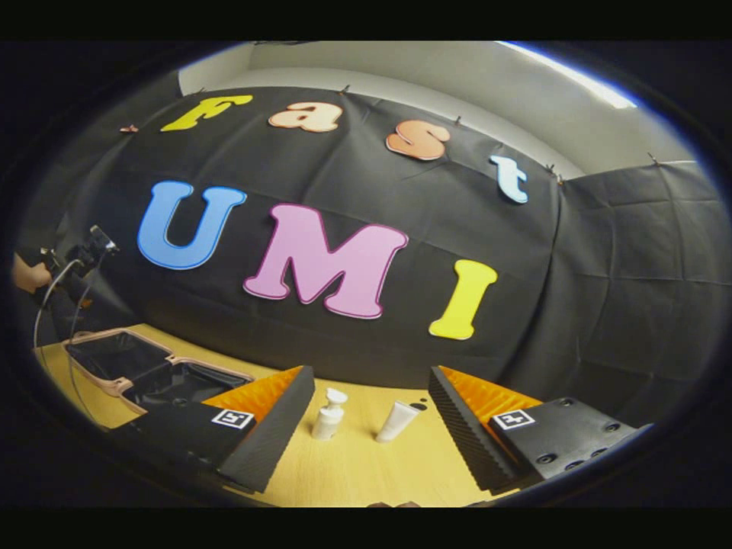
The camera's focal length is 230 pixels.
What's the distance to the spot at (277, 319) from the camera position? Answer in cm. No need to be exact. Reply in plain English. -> I'd estimate 59 cm.
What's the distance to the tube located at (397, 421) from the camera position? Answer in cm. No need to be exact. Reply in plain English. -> I'd estimate 37 cm.
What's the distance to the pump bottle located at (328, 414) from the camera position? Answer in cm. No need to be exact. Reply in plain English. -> I'd estimate 35 cm.
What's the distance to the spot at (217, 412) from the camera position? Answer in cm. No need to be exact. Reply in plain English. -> I'd estimate 6 cm.
